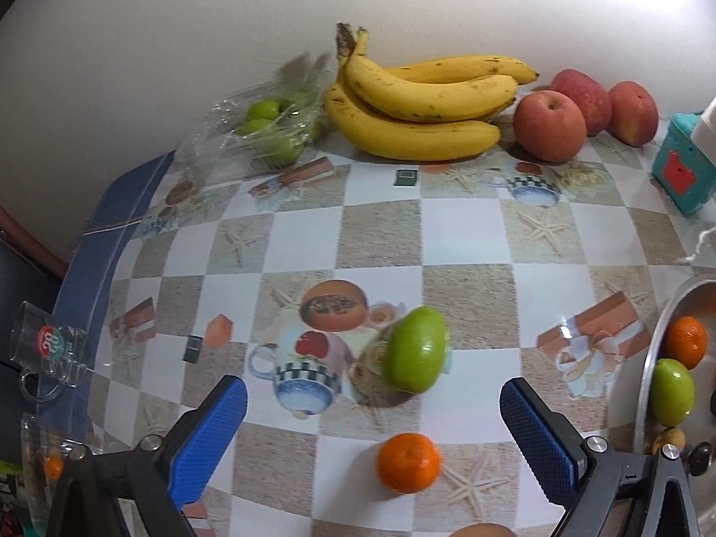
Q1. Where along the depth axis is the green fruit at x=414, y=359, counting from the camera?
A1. Close to 165 mm.

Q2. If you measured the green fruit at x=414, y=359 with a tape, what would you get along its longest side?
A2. I'd say 53 mm.

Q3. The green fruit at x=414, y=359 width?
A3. It's about 35 mm across.

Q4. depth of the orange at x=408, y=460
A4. Maybe 144 mm.

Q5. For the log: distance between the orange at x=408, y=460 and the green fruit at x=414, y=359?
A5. About 57 mm.

